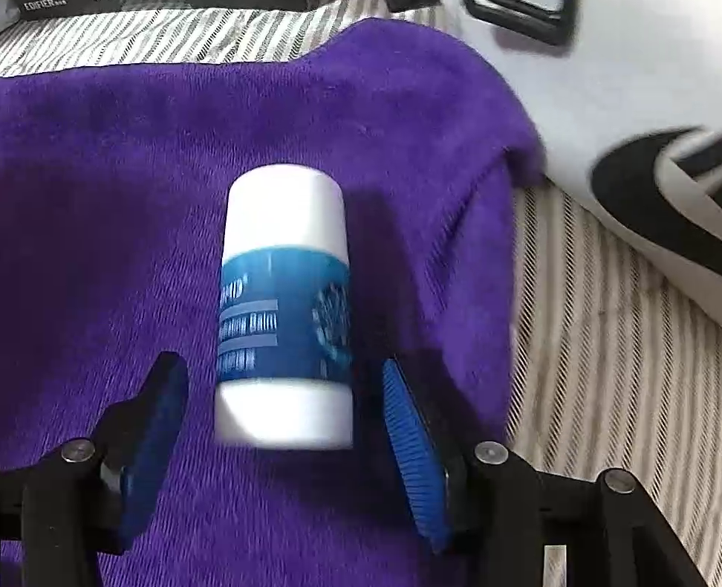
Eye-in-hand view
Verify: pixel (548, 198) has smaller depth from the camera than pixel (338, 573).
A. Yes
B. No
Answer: B.
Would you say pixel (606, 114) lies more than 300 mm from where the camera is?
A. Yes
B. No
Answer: B.
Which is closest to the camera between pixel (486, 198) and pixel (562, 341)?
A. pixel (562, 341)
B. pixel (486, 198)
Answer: B.
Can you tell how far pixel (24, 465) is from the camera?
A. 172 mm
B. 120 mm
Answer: B.
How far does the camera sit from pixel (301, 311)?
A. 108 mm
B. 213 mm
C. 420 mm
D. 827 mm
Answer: A.
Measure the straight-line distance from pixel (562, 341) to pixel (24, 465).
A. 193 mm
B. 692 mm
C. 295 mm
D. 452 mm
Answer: A.
